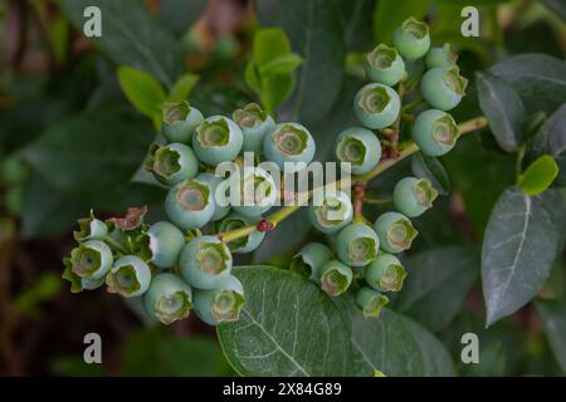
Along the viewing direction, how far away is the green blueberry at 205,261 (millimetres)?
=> About 237 millimetres from the camera.
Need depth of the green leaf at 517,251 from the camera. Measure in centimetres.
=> Looks like 28 centimetres.
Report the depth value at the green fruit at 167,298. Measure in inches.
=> 9 inches.
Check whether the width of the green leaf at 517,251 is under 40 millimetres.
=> Yes
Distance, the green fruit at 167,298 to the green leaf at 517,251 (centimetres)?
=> 9 centimetres
